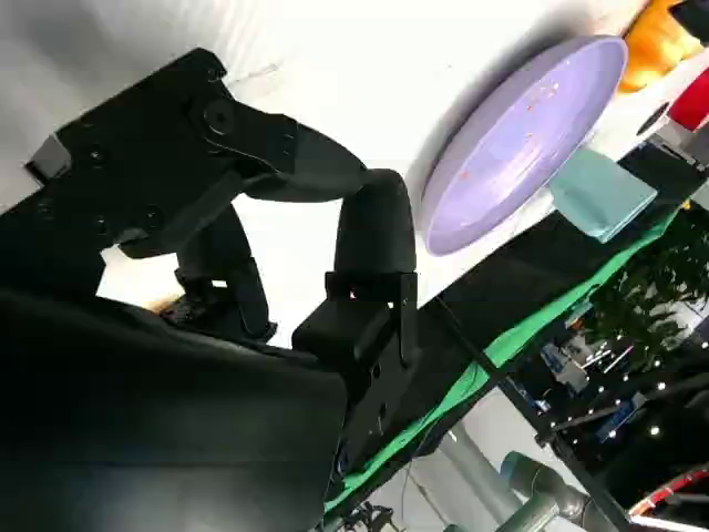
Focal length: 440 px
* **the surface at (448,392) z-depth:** 88 cm.
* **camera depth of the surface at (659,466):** 421 cm.
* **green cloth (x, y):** (533,326)
